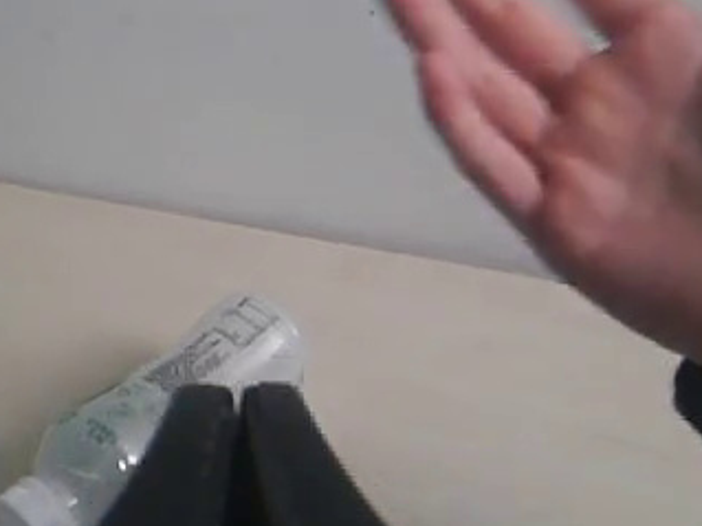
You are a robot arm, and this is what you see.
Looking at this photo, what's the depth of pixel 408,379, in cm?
~62.5 cm
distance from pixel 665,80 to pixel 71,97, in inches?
~22.0 in
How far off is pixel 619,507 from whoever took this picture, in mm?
~549 mm
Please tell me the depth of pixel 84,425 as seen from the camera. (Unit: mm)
~493 mm
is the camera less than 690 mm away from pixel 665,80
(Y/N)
Y
